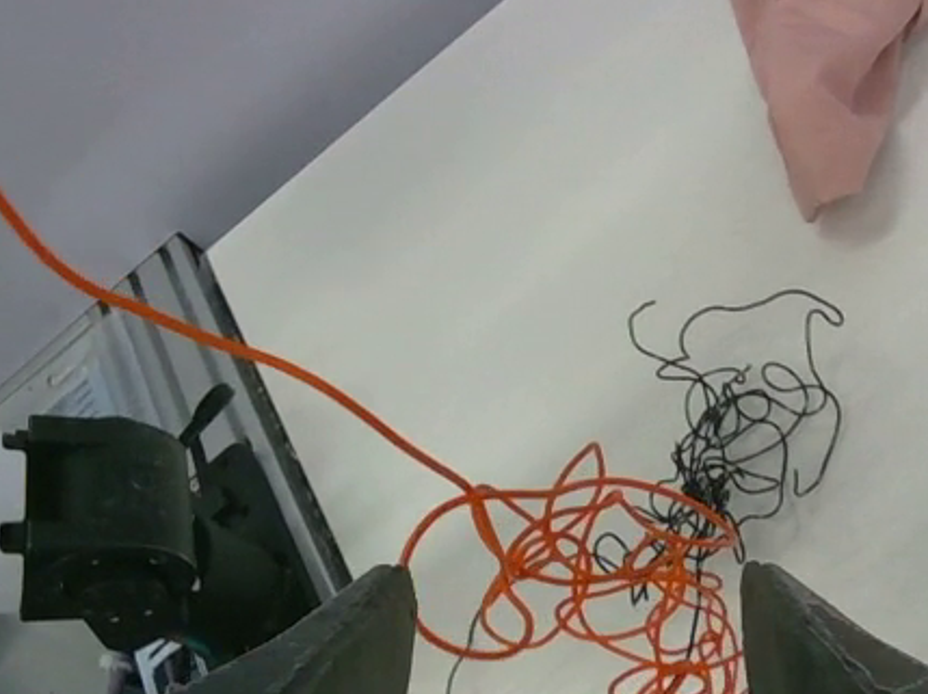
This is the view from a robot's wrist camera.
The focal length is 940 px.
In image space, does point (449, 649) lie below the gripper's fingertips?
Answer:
yes
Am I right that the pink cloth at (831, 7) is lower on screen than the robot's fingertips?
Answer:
no
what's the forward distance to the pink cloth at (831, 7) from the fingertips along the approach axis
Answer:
37.7 cm
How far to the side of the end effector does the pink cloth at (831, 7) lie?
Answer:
right 12.2 cm
